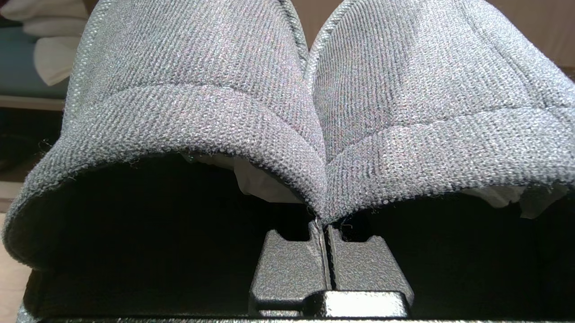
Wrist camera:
Give the depth of pixel column 526, row 15 relative to the camera.
A. 28.1 cm
B. 52.9 cm
=> B.
Can you tell if pixel column 542, row 36 is more than 30 cm away from the camera?
A. No
B. Yes
=> B.
Distance, pixel column 542, row 36 to pixel column 526, row 15?
A. 1.8 cm
B. 4.1 cm
C. 2.7 cm
D. 6.1 cm
=> D.
